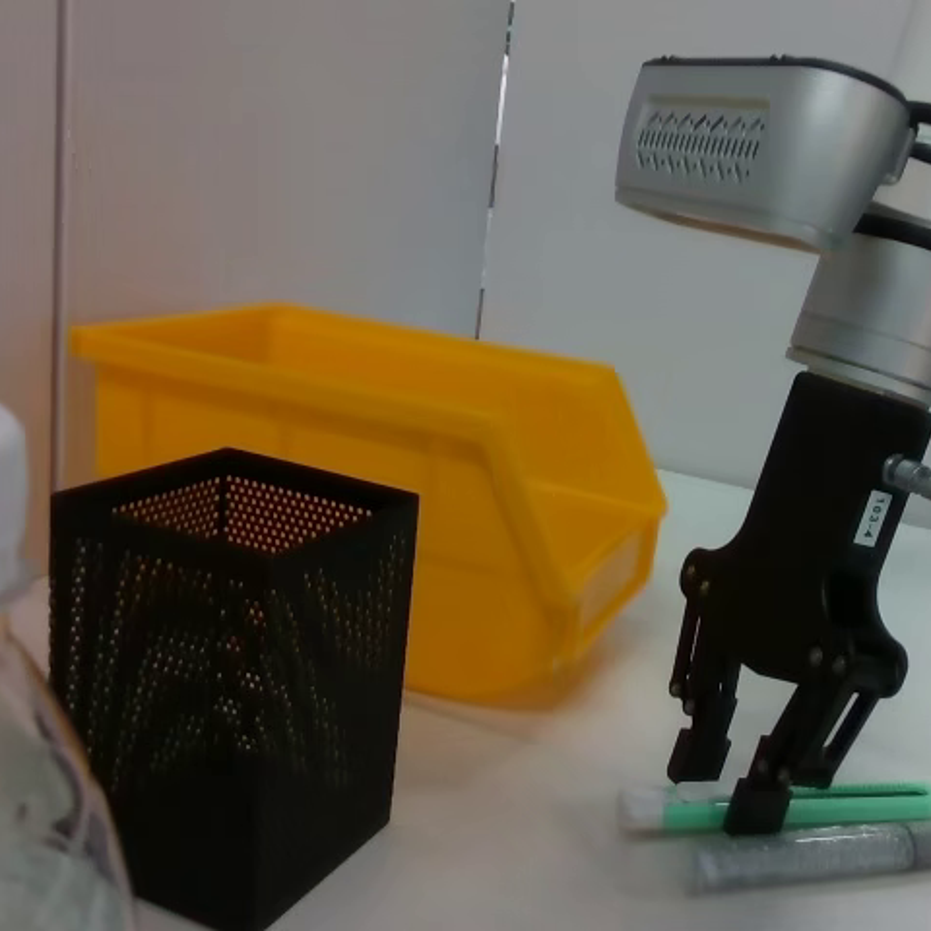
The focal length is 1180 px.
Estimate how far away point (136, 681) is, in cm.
31.3
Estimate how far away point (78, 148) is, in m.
0.515
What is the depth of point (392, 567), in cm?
34.6
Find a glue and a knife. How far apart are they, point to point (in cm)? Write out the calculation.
Glue: pixel (848, 854), depth ≈ 38.2 cm
Knife: pixel (848, 796), depth ≈ 42.4 cm
Offset in the image plane ≈ 1.1 cm
Depth offset = 42.4 − 38.2 = 4.2 cm
Total distance = √(offset in the image plane² + depth offset²) = √(1.1² + 4.2²) = 4.3 cm
